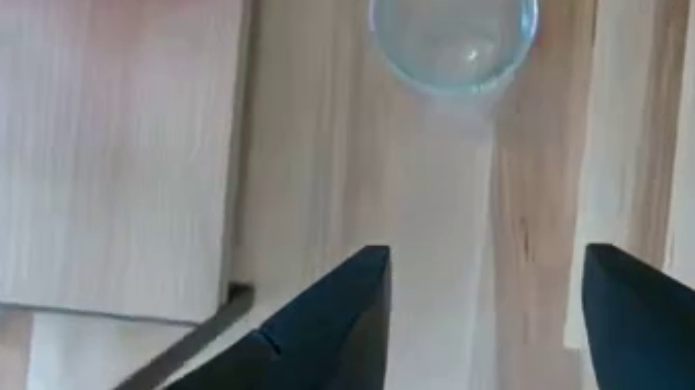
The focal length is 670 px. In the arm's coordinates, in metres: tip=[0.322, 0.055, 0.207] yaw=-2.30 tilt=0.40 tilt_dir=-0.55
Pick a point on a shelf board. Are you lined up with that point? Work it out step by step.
Shelf board: at (42, 155)
Going straight down, the gripper lands at: (491, 221)
Offset right in the image ~ -0.194 m
Offset up in the image ~ 0.030 m
Image right, in the arm's axes = (cos(yaw), sin(yaw)) = (cos(-2.30), sin(-2.30)) = (-0.666, -0.746)
Image up, in the arm's axes = (-sin(yaw), cos(yaw)) = (0.746, -0.666)
Move = offset right * image right + offset up * image up = -0.194 * (-0.666, -0.746) + 0.030 * (0.746, -0.666) = (0.152, 0.125) m
Goal = tip + move = (0.322, 0.055) + (0.152, 0.125) = (0.474, 0.180) m
Length of the move = sqrt(0.152**2 + 0.125**2) = 0.197 m
Lined up (within 0.02 m)? 0.197 >= 0.02, so no
